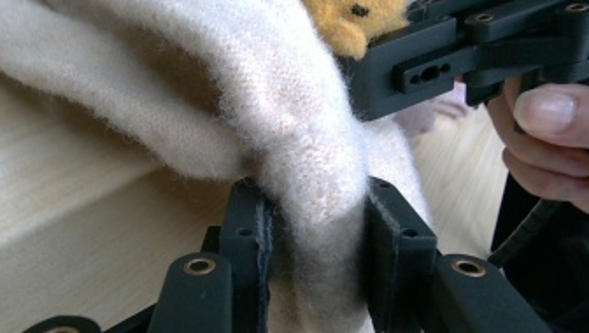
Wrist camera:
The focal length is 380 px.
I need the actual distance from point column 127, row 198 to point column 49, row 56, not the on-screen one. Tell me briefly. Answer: approx 5.2 cm
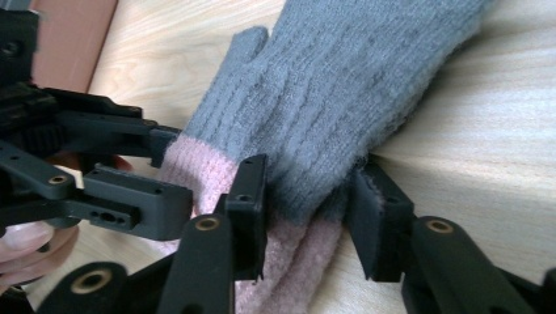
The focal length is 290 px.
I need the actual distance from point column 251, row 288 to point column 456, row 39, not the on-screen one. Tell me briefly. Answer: approx 11.2 cm
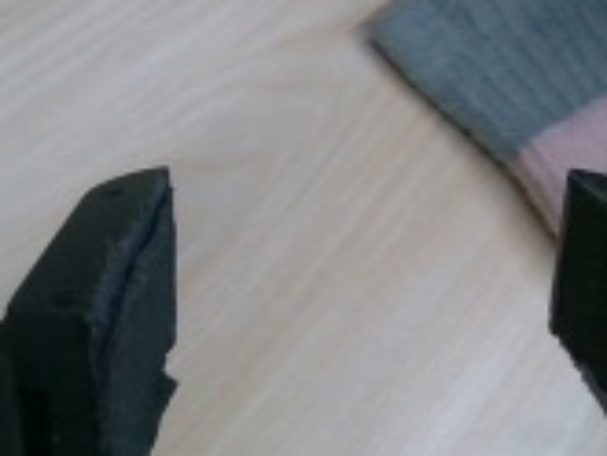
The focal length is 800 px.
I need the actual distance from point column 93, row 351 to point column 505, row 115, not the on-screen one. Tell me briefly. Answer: approx 21.1 cm
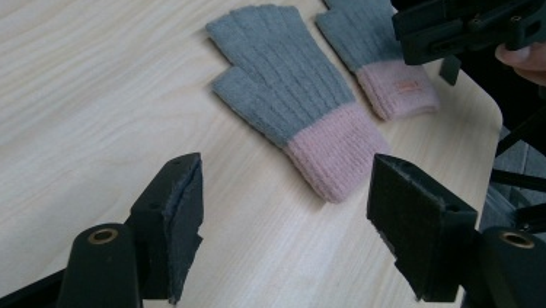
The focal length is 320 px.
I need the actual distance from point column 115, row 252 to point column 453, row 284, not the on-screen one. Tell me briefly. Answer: approx 7.6 cm
